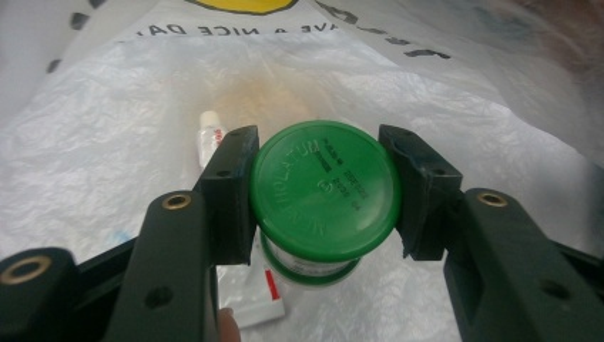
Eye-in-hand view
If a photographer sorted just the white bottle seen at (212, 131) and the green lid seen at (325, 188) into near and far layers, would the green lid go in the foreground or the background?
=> The foreground.
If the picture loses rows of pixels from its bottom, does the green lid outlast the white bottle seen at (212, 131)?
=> No.
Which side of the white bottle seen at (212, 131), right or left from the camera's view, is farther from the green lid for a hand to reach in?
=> Left.
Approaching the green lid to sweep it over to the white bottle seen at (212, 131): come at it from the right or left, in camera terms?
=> Right.
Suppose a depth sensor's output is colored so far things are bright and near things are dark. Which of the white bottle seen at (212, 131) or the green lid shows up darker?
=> The green lid.
